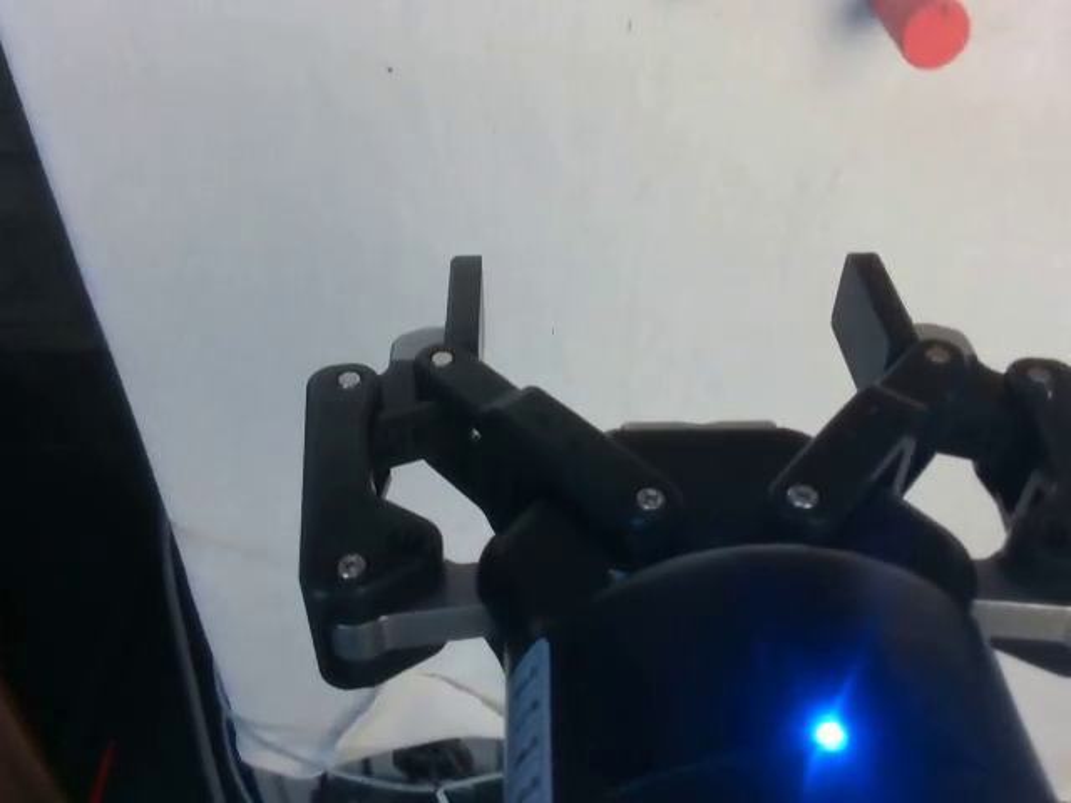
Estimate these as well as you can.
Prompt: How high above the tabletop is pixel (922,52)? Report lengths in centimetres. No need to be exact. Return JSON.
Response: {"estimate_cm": 6}

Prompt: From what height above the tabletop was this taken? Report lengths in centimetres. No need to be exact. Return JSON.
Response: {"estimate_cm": 48}

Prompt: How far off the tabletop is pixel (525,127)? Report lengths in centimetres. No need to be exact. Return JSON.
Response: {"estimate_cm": 0}

